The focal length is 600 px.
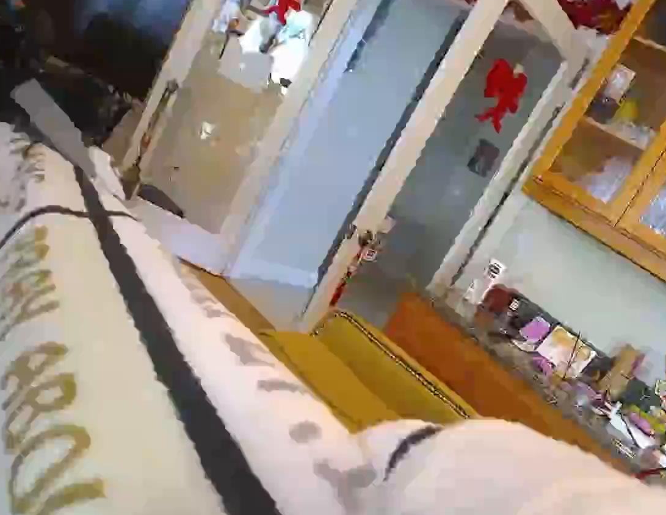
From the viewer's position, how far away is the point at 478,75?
8.005 feet

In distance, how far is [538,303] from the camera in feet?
8.07

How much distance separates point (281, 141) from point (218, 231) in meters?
0.68

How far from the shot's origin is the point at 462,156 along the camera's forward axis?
262.7 centimetres

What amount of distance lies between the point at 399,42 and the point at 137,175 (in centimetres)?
171.3

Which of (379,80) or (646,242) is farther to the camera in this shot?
(379,80)

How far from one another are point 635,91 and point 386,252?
1201 mm

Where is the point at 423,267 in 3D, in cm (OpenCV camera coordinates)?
(40.4, 2.9, 280.5)

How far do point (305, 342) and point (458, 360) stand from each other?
3.100 feet

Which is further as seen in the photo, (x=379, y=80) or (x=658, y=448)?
(x=379, y=80)

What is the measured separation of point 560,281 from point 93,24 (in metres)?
3.62

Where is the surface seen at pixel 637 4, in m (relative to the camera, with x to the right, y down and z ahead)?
(1.106, -0.992, 2.162)

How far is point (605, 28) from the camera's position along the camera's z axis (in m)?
2.46

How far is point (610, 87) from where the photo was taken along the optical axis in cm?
220.1

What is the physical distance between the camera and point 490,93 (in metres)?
2.43

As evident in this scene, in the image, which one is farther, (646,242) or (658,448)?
(646,242)

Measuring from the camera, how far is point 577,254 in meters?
2.40

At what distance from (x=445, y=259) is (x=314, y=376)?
1.82 meters

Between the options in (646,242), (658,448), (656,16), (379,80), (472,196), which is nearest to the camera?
(658,448)

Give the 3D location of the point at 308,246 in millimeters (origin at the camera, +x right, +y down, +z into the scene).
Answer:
(-166, -82, 3837)

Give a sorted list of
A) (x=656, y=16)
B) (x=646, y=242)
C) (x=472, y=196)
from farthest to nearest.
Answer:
1. (x=472, y=196)
2. (x=656, y=16)
3. (x=646, y=242)

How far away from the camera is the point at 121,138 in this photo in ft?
14.85

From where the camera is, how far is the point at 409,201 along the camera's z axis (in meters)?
2.69
